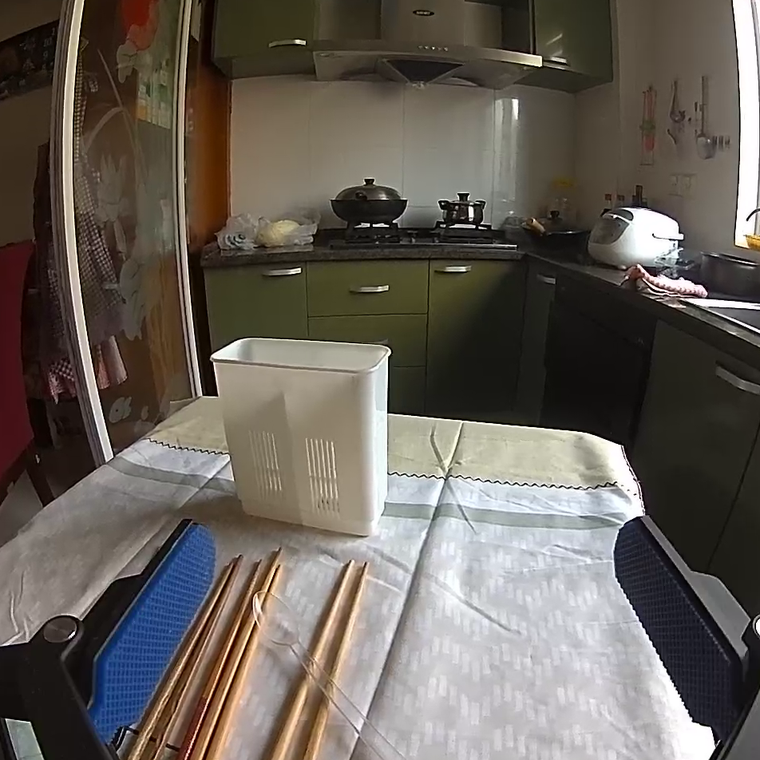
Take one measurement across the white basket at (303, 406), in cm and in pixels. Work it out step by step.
Physical size ≈ 16.3 cm
Edges: (296, 522), (301, 340)
Apparent size = √((301 − 296)² + (522 − 340)²) = 182 px
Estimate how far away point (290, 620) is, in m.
0.325
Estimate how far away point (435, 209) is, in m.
2.287
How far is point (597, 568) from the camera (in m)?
0.372
